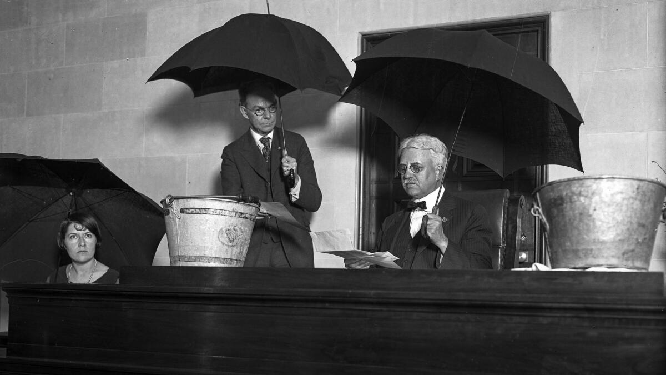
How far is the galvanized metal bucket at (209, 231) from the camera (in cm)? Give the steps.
Edge pixels: (162, 207), (259, 207)
True size ≈ 32.1 cm
Size in the image = 259 - 162 = 97 px
Focal length ≈ 790 px
Distance from the camera = focal length × true size / size in the image = 790 × 32.1 / 97 = 261.4 cm
